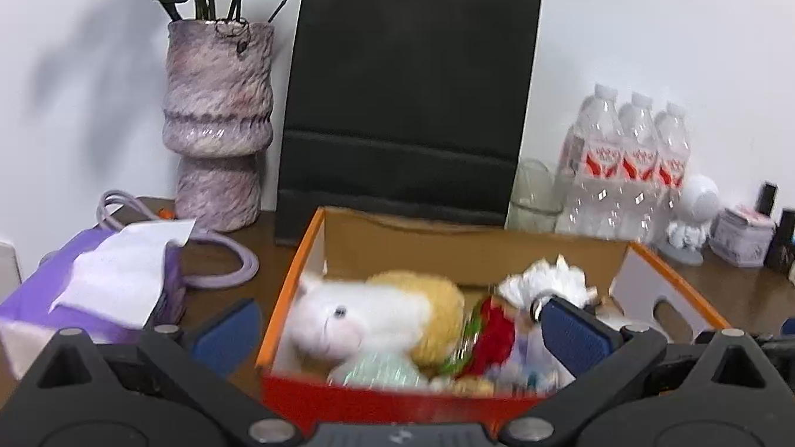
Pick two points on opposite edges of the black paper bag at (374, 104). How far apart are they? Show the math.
True span ≈ 24.8 cm
Endpoints: (288, 92), (523, 125)
Span in pixels = √((523 − 288)² + (125 − 92)²) = 237 px
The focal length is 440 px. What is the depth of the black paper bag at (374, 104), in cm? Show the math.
Depth = focal length × true span / span in pixels = 440 × 24.8 / 237 = 46.0 cm
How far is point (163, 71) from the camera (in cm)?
52.6
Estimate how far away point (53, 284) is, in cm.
21.0
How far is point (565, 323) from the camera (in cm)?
12.2
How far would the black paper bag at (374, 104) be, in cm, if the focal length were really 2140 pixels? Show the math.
Depth = focal length × true span / span in pixels = 2140 × 24.8 / 237 = 223.9 cm
